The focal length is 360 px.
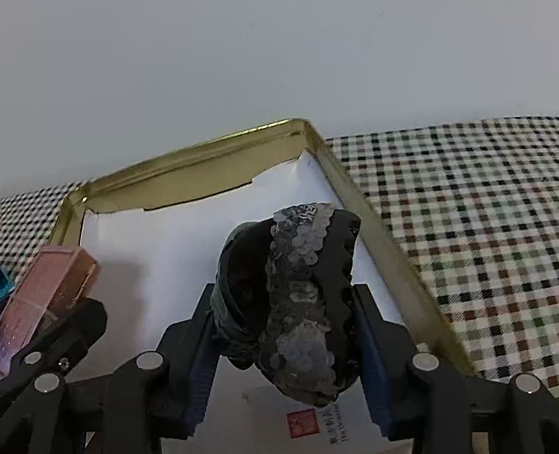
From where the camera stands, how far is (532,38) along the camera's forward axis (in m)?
0.253

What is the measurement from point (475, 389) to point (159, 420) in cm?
7.5

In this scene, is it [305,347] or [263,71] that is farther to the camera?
[263,71]

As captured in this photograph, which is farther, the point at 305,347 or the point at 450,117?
the point at 450,117

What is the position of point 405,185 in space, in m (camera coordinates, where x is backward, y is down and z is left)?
(-0.273, -0.032, -0.101)

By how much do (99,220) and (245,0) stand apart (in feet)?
0.776

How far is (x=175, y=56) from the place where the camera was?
1.016ft

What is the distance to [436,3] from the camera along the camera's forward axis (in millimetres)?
249

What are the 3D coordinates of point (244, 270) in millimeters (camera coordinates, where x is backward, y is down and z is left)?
(-105, 13, 10)

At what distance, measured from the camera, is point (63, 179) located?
42.7 cm

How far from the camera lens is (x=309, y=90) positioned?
32.9cm

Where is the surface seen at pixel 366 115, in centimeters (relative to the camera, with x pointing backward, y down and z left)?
(-34.3, -11.2, -8.9)

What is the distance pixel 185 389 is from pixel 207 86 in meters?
0.316

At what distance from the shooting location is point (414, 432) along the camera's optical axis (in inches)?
2.70

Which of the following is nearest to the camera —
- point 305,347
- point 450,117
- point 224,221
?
point 305,347

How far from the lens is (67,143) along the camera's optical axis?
38.8 centimetres

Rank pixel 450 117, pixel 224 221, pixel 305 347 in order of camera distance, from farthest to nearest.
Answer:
1. pixel 450 117
2. pixel 224 221
3. pixel 305 347

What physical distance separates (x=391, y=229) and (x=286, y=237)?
0.153 metres

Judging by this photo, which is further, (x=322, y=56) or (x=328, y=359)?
(x=322, y=56)

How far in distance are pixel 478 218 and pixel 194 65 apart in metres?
0.287

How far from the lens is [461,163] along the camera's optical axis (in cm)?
28.0

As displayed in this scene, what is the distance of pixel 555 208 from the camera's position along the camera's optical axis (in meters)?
0.220

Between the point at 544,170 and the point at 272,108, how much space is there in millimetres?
272
